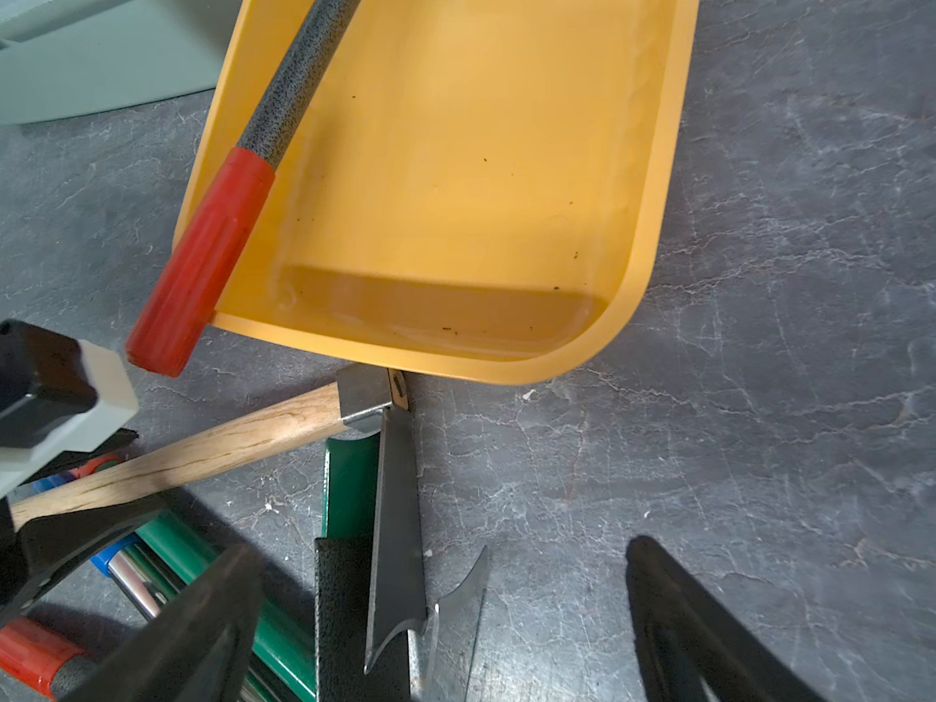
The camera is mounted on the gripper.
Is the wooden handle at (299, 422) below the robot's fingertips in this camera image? no
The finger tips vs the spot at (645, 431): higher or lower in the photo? lower
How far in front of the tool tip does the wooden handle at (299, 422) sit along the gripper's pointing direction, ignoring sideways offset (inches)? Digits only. 5.0
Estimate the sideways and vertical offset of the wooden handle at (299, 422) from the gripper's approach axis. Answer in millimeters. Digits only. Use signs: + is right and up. [-78, -54]
